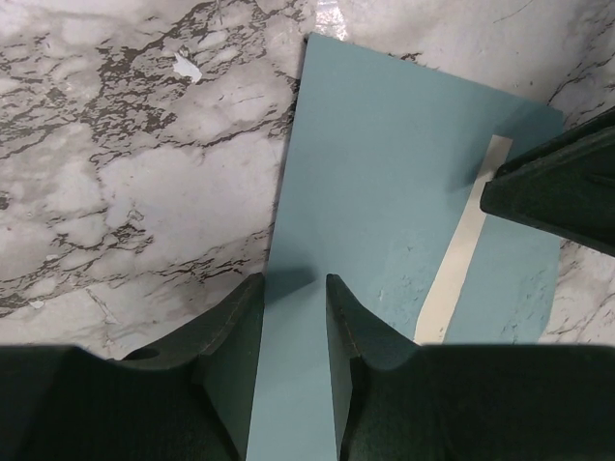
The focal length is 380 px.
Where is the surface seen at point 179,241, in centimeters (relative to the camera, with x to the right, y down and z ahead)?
(-4.6, 0.4, 13.5)

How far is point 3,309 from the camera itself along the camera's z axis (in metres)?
0.12

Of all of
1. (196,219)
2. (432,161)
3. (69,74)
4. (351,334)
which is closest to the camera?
(351,334)

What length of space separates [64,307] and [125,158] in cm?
5.6

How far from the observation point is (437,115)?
0.16 meters

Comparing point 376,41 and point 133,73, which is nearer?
point 133,73

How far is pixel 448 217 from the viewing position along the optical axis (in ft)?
0.58

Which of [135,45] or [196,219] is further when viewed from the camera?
[196,219]

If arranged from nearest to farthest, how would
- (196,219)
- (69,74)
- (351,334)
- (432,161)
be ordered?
(351,334) → (69,74) → (196,219) → (432,161)

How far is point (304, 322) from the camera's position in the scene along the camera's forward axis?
0.17 metres

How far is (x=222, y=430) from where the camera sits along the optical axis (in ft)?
0.25

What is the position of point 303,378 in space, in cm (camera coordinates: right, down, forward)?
(-0.2, 7.0, 17.9)

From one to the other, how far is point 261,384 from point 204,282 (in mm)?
60

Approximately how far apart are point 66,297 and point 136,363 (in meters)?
0.08

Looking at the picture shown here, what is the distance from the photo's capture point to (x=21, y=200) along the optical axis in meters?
0.11

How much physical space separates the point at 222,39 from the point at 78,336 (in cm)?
11.3

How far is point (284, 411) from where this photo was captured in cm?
18.2

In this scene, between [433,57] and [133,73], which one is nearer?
[133,73]

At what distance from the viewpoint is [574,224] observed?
13.9 centimetres

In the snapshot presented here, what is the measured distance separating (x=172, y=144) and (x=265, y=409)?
0.415 ft

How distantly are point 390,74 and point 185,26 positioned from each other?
2.90 inches

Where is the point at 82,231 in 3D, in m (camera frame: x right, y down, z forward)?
(-0.073, 0.000, 0.123)

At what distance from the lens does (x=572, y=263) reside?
22.7 cm
